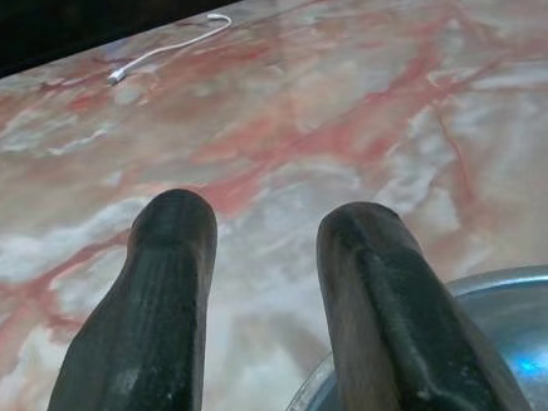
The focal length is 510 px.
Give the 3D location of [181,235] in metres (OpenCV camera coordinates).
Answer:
(-0.016, 0.005, 0.085)

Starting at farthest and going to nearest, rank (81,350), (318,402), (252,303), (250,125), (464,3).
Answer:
(464,3)
(250,125)
(252,303)
(318,402)
(81,350)

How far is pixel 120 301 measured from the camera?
0.07 meters

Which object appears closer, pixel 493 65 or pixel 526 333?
pixel 526 333

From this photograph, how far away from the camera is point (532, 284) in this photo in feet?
0.59

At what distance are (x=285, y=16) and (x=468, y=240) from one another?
484 mm

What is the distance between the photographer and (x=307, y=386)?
161mm

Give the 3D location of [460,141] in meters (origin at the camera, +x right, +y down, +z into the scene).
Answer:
(0.114, -0.040, 0.323)

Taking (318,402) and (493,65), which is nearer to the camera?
(318,402)

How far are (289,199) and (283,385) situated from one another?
0.13 m

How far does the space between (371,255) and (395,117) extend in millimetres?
300

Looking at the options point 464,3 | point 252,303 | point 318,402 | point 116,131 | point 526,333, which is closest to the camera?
point 318,402

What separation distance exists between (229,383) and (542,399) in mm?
111

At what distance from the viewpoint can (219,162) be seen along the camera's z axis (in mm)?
362

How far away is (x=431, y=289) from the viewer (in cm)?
7.3

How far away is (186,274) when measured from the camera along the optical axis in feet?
0.24

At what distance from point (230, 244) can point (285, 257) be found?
35mm

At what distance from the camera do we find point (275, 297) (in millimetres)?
242

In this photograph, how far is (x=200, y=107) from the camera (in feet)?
1.50

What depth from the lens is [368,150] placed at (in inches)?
13.24

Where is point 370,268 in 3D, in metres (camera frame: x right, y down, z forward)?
(0.014, 0.010, 0.079)

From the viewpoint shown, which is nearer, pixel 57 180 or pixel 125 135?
pixel 57 180

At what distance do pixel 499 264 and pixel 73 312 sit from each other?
208 millimetres
